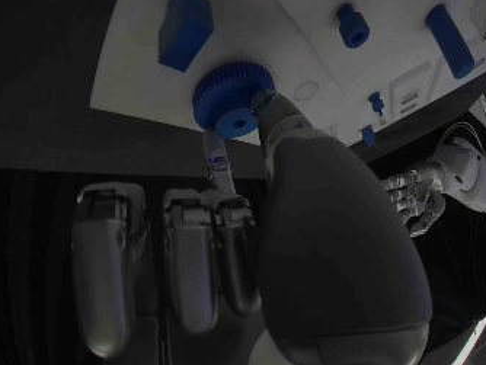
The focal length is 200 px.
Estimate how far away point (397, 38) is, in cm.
10.3
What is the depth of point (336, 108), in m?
0.211
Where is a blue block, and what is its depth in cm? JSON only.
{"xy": [185, 22], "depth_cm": 5.5}
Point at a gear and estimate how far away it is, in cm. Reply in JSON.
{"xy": [229, 99], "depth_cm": 12.1}
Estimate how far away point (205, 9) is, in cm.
6.1
